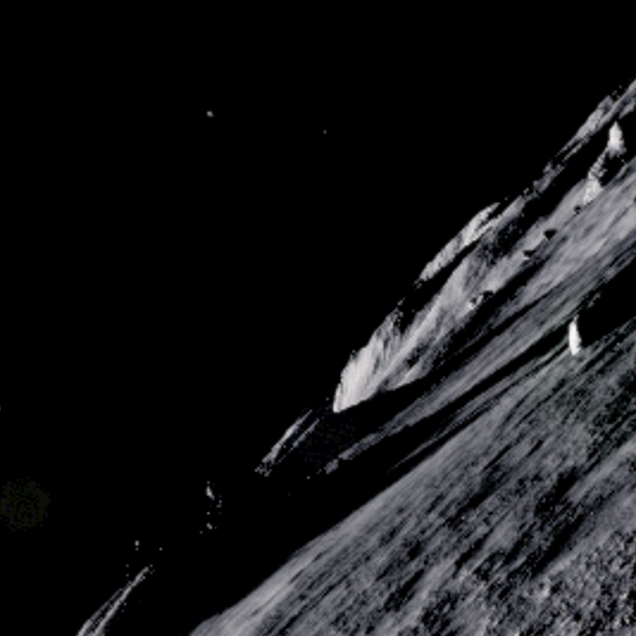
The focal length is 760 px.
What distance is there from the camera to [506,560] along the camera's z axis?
25.1ft

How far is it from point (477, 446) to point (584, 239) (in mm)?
66975

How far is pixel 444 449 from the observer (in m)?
18.7

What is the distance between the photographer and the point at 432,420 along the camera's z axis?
28.1 m

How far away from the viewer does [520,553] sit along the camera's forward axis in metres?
7.54

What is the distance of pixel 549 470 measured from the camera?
980 centimetres

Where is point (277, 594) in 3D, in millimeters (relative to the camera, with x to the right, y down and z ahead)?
(-867, 6209, 16389)

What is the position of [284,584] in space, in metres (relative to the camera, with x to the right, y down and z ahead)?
(-0.74, 6.17, 16.93)

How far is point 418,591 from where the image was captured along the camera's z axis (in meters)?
8.81

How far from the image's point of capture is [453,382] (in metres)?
40.8

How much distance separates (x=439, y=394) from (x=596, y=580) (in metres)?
34.7

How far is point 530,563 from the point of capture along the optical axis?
7099 millimetres

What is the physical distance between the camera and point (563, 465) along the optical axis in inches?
376

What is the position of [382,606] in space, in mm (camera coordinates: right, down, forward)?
(796, 3613, 9327)

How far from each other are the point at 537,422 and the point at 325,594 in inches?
173

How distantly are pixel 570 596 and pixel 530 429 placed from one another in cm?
743
